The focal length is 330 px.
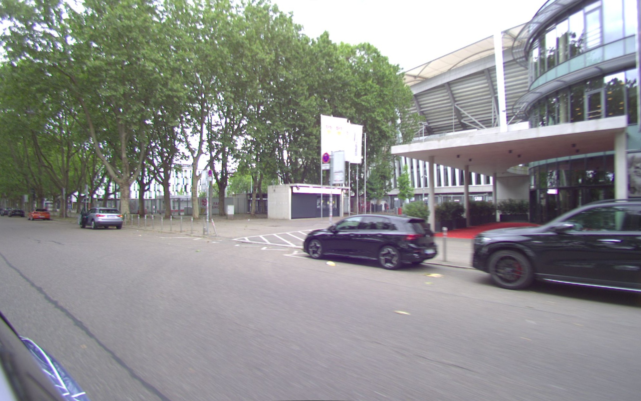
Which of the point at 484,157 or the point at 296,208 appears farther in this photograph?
the point at 296,208

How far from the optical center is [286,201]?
33.9 metres

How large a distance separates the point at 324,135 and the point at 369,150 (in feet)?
56.4

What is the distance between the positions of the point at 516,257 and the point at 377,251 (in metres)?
3.30

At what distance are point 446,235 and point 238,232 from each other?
47.2 ft

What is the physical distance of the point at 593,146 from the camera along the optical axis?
15.7m

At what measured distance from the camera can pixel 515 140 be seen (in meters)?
14.1

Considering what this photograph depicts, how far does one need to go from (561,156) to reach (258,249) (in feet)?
57.3

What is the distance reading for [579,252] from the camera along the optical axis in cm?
593

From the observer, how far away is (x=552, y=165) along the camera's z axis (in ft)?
76.0

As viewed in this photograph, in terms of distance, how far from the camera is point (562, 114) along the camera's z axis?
838 inches

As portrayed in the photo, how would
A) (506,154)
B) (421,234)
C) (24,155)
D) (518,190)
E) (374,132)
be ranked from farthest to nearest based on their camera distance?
1. (24,155)
2. (374,132)
3. (518,190)
4. (506,154)
5. (421,234)

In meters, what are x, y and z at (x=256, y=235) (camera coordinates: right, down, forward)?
(-3.50, 2.04, 19.64)

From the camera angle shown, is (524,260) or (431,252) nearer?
(524,260)

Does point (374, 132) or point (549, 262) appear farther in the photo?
point (374, 132)

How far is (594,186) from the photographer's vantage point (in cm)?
1860

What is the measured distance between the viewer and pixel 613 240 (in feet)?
18.3

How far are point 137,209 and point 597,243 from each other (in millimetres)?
53921

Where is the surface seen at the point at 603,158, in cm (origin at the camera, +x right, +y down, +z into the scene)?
(1696, -235, 1961)

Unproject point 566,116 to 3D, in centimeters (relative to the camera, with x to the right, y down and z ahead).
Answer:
(1595, -512, 2119)

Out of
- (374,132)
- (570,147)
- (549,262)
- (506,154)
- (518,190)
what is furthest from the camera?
(374,132)

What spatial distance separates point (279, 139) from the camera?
3831 cm

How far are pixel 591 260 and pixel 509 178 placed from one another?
2933 centimetres
